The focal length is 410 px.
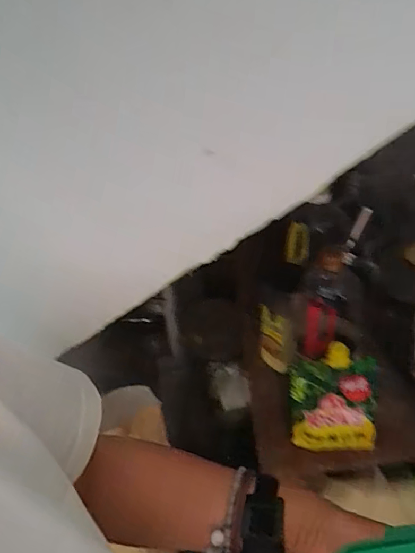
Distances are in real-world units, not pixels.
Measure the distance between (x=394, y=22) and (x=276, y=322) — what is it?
56.4cm

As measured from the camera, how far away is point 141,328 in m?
1.539

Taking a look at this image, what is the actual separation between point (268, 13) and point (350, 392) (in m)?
0.516

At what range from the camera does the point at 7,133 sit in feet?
1.470

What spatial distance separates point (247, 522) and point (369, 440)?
0.342 metres

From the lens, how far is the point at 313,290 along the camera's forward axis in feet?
2.368

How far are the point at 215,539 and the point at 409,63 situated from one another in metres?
0.415

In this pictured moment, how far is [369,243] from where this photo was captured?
1.033 metres

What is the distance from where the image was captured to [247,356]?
114.6 cm

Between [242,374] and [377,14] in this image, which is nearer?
[377,14]

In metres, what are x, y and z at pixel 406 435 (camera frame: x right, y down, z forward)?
(0.348, 0.275, 0.726)

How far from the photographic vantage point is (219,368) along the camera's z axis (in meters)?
1.188

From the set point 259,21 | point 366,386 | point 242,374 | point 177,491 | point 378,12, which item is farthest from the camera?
point 242,374

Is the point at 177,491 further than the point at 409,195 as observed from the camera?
No

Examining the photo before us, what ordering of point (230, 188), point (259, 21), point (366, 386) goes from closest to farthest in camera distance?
1. point (259, 21)
2. point (230, 188)
3. point (366, 386)

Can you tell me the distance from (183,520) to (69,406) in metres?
0.147

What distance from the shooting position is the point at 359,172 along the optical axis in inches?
38.08

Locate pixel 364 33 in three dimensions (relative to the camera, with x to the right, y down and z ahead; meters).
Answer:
(0.103, -0.160, 0.257)

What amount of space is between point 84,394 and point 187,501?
13.4cm

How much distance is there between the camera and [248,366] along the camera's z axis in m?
1.149

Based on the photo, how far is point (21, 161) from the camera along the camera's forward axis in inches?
17.62

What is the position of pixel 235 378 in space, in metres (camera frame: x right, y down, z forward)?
(0.079, 0.279, 1.163)
